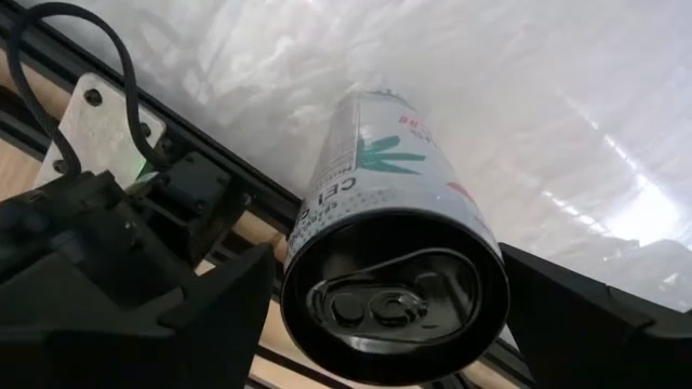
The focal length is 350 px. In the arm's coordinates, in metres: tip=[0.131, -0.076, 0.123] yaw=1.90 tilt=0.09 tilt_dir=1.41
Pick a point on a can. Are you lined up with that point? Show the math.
Can: at (395, 291)
Going straight down, the gripper lands at: (381, 258)
Gap right in the picture ≈ 0.001 m
Gap up in the picture ≈ 0.001 m
Picture right, in the arm's axes = (cos(yaw), sin(yaw)) = (cos(1.90), sin(1.90)) = (-0.323, 0.946)
Picture up, in the arm's axes = (-sin(yaw), cos(yaw)) = (-0.946, -0.323)
Move = gap right * picture right + gap up * picture up = 0.001 * (-0.323, 0.946) + 0.001 * (-0.946, -0.323) = (-0.001, 0.001) m
Goal = tip + move = (0.131, -0.076) + (-0.001, 0.001) = (0.130, -0.075) m
Length of the move = sqrt((-0.001)^2 + 0.001^2) = 0.001 m
Lined up (within 0.02 m)? 0.001 < 0.02, so yes
